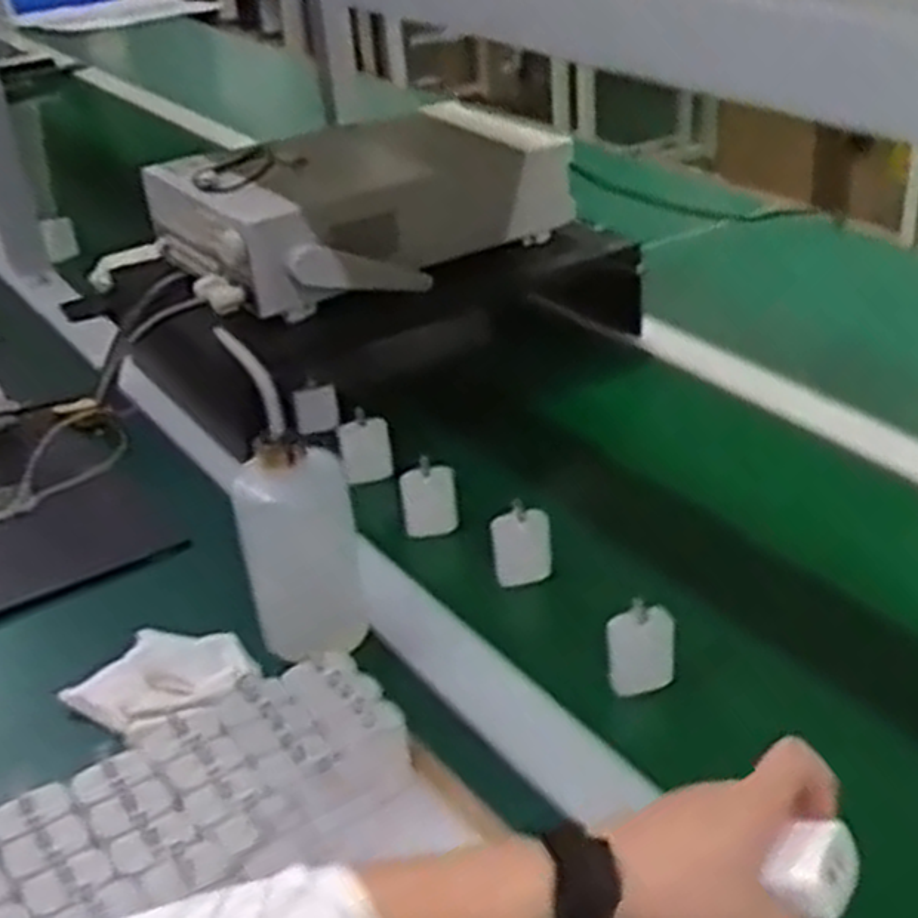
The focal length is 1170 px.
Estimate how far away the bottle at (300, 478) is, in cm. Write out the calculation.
Edge pixels: (232, 333), (291, 663)
Actual span ≈ 23.4 cm
Span in the image = √((291 - 232)² + (663 - 333)²) = 335 px
Distance from the camera = focal length × actual span / span in the image = 1170 × 23.4 / 335 = 81.7 cm
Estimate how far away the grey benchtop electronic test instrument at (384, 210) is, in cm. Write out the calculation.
Edge pixels: (155, 235), (572, 144)
Actual span ≈ 42.5 cm
Span in the image = √((572 - 155)² + (235 - 144)²) = 427 px
Distance from the camera = focal length × actual span / span in the image = 1170 × 42.5 / 427 = 116.5 cm
